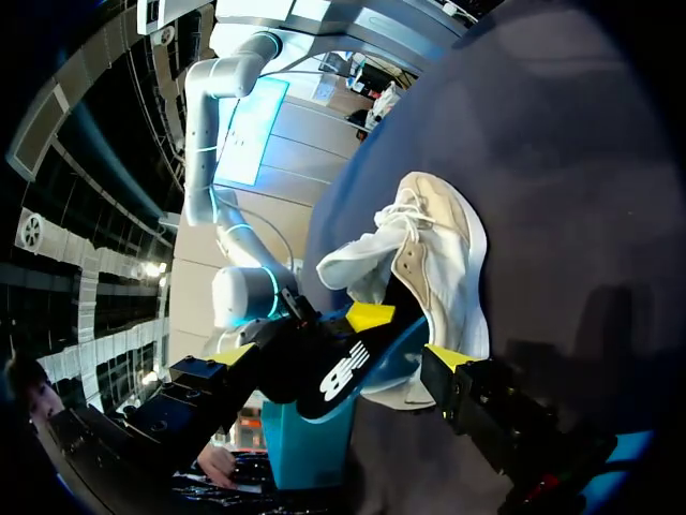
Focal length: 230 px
What's the camera depth reading for the spot at pixel (477, 347) (centimetres)? A rough figure will do. Number only. 18
the depth at the spot at pixel (416, 232) (centimetres)? A rough figure will do. Number only. 19
camera distance: the spot at pixel (198, 350) less than the spot at pixel (292, 417)? (Y/N) N
What's the front-to-back distance from the spot at pixel (283, 415) to the spot at pixel (253, 104), relative to the camera (centimetres)? A rough figure will do. Number only. 123
So how far away from us is the spot at pixel (475, 349) in this picture (centimetres)? A rough figure will do. Number only. 18
What distance separates the spot at pixel (283, 415) from the spot at pixel (198, 350) (centimetres)? A rough figure will do. Number only. 231
